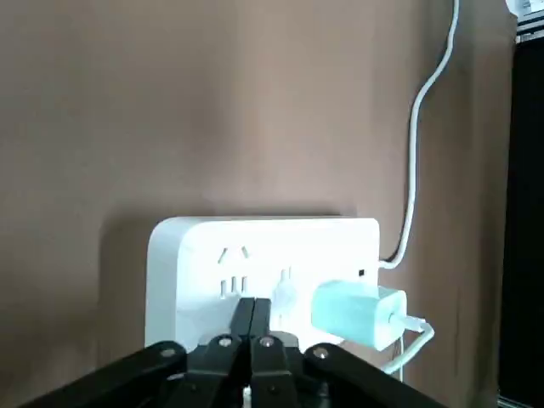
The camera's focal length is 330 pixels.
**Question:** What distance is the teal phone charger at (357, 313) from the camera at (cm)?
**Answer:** 18.4 cm

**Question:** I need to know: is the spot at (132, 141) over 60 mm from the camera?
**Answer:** yes

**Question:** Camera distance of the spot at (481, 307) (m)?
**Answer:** 0.759 m

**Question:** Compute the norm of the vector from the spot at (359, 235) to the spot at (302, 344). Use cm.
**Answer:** 8.9 cm

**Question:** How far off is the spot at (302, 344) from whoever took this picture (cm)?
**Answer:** 19.4 cm

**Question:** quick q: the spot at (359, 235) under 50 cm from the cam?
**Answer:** yes

